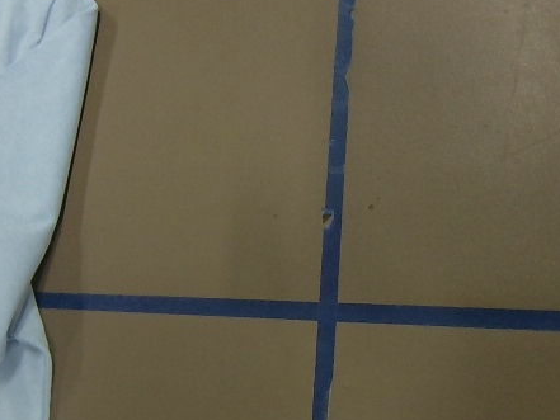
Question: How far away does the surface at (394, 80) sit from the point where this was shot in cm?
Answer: 32.6

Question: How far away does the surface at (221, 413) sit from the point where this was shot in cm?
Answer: 31.2

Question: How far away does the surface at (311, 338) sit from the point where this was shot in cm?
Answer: 30.7

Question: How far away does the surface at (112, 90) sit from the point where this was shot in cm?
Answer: 38.3

